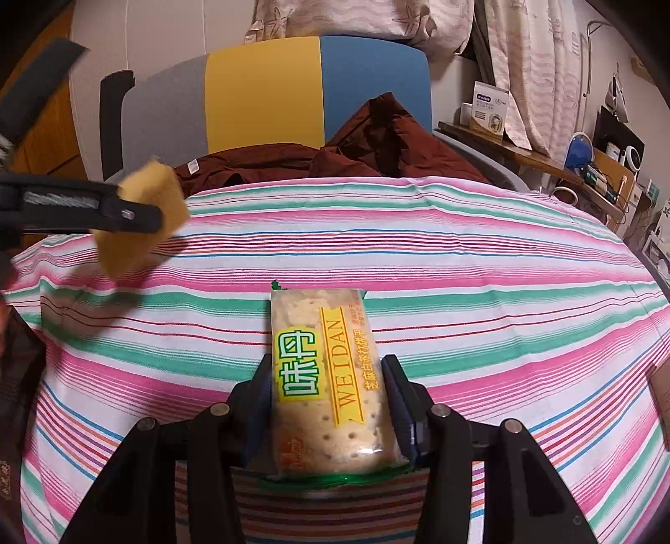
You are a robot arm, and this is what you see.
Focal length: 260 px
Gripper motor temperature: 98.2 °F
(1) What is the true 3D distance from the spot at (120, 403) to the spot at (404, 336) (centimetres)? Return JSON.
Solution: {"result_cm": 16.7}
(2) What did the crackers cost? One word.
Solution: Unknown
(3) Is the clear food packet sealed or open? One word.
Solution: Sealed
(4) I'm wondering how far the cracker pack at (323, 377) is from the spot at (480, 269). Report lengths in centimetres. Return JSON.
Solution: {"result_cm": 15.7}
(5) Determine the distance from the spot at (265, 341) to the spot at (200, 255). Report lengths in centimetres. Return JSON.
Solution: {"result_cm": 10.6}
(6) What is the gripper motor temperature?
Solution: The gripper motor temperature is 98.2 °F.
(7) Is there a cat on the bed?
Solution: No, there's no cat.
